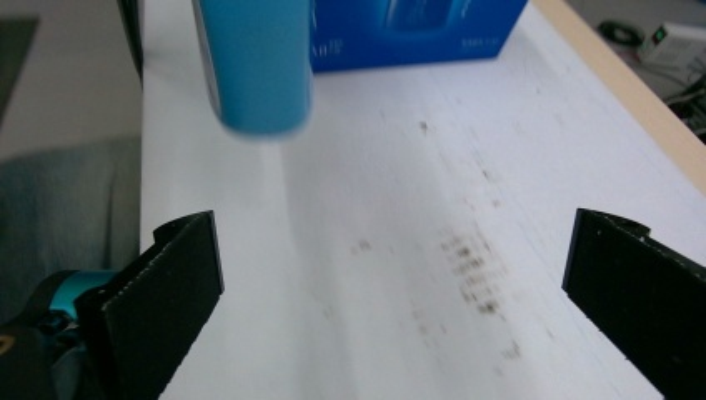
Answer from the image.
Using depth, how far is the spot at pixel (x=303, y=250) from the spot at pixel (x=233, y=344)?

About 8.0 centimetres apart.

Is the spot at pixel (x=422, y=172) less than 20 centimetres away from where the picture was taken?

No.

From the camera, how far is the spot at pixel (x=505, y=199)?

Roughly 32.3 centimetres from the viewpoint.

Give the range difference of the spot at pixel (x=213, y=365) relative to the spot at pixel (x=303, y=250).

Roughly -4.8 centimetres.

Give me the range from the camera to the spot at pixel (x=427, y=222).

Maybe 30.2 centimetres.

